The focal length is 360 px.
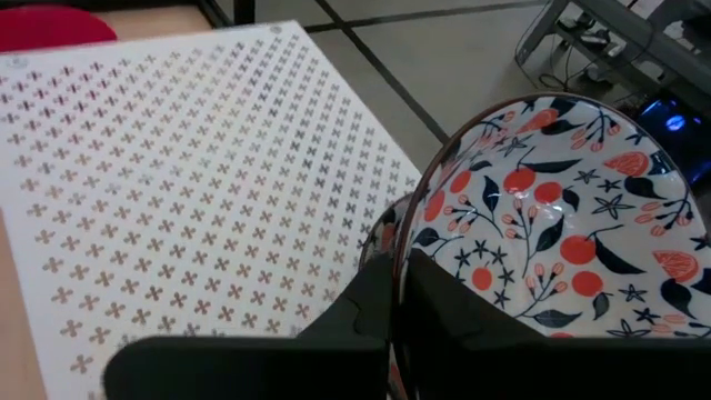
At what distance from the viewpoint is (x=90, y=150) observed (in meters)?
0.20

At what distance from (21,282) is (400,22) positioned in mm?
2521

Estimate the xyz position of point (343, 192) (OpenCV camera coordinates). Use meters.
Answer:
(-0.008, -0.006, 0.224)

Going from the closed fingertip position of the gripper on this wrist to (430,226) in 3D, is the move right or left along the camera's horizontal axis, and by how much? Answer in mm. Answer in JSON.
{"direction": "right", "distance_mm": 19}

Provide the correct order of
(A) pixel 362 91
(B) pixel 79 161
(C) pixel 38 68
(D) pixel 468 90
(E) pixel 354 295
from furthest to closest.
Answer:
1. (D) pixel 468 90
2. (A) pixel 362 91
3. (C) pixel 38 68
4. (B) pixel 79 161
5. (E) pixel 354 295

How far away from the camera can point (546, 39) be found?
8.713 ft

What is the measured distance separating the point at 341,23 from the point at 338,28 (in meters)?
0.06

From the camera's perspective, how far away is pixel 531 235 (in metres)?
0.16

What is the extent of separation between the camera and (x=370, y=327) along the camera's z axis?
2.41 inches

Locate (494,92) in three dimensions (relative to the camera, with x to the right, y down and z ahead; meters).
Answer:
(0.822, -0.656, 2.140)

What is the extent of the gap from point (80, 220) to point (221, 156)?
78 millimetres

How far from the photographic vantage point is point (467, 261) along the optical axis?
6.01 inches

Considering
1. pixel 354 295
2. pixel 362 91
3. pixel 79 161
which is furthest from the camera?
pixel 362 91

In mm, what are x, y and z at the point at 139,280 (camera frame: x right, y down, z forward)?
(-102, 36, 167)

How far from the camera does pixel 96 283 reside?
161 millimetres

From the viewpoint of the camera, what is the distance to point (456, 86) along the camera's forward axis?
2.08 metres

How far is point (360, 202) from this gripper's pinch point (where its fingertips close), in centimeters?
11.6

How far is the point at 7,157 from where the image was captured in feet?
0.60

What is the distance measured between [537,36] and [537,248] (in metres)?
2.60

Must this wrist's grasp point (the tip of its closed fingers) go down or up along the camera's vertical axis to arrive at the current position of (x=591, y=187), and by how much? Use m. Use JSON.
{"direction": "up", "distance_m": 0.025}

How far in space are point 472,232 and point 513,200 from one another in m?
0.03

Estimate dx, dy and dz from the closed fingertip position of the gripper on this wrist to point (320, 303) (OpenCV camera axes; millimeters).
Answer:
(-29, 33, 73)

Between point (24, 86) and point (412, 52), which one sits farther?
point (412, 52)

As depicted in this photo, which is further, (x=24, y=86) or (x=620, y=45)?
(x=620, y=45)

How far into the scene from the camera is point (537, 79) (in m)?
2.34

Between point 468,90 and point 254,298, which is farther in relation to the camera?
point 468,90
